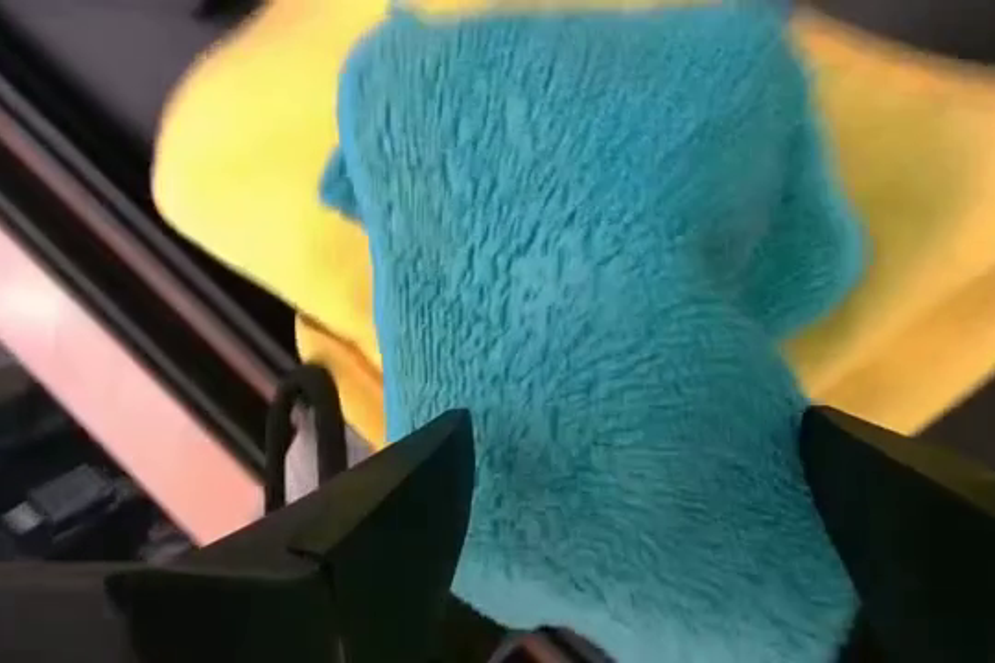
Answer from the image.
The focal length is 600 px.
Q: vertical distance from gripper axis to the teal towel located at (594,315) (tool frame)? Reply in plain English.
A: Should be 0.8 inches up.
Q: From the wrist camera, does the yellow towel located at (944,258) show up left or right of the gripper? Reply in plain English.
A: Pretty sure it's right.
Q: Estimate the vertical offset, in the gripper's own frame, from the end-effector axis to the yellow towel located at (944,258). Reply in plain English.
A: Jog 1.0 inches up.
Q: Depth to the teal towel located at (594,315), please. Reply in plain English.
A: Its depth is about 4.4 inches.
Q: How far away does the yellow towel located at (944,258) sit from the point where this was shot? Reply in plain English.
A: Looks like 5.3 inches.
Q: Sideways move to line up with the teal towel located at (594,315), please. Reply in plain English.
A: Close to 0.3 inches to the left.
